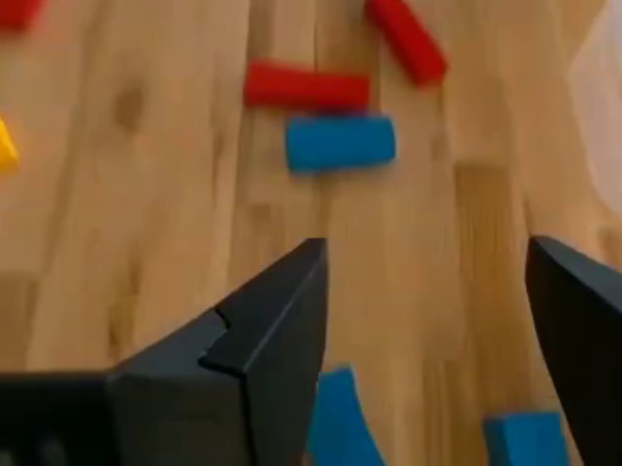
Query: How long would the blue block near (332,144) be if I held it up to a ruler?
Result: It comes to about 62 millimetres.
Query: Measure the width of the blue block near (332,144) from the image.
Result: Just about 29 millimetres.
